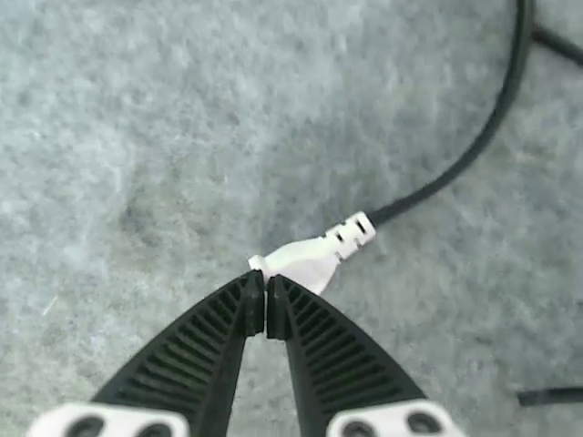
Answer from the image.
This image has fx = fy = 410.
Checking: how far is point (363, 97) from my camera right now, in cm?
12.8 centimeters
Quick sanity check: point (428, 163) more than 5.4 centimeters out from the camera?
yes
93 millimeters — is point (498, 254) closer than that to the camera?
no
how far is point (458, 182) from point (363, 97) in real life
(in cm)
4.1 centimeters
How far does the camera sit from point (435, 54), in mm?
125 millimeters
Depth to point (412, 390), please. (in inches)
3.3 inches
